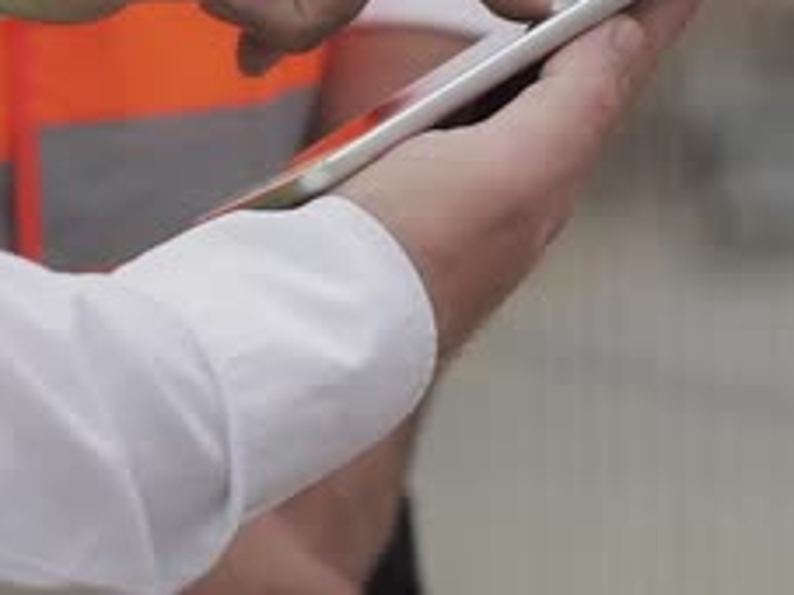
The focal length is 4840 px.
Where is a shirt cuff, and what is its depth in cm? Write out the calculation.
Pixel: (306, 341)
Opposite edges: (246, 215), (351, 456)
Apparent size = √((351 - 246)² + (456 - 215)²) = 263 px
Actual size ≈ 7.4 cm
Distance = focal length · actual size / apparent size = 4840 · 7.4 / 263 = 136.2 cm
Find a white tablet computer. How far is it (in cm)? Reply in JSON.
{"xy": [564, 26], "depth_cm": 147.4}
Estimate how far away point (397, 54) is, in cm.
195.0
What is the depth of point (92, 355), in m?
1.308
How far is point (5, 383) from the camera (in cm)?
129.0
